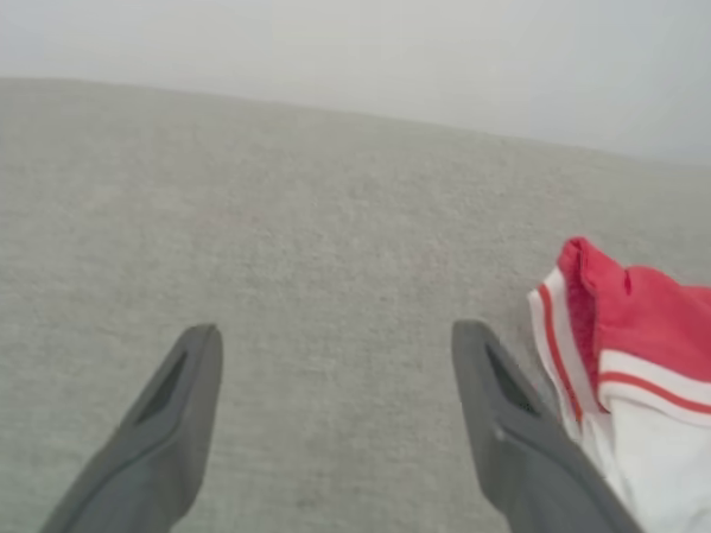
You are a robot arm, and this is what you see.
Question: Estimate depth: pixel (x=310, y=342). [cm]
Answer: Looks like 22.2 cm.

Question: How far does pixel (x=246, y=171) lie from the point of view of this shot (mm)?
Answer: I'd estimate 316 mm.

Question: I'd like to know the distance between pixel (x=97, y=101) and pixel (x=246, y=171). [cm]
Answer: They're about 14.1 cm apart.

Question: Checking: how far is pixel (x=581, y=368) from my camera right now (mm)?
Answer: 200 mm, roughly.

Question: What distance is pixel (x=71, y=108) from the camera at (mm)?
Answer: Estimated at 369 mm.

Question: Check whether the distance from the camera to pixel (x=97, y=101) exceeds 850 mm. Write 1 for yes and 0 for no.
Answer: 0

